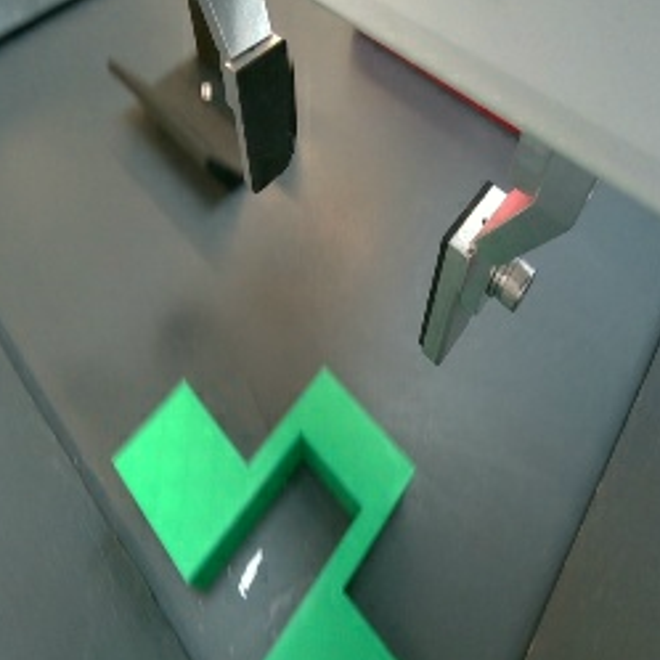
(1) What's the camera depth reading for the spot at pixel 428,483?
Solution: 23.1 cm
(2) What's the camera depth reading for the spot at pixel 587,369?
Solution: 25.9 cm
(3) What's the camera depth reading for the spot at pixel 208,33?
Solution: 34.3 cm
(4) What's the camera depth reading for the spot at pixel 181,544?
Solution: 18.8 cm
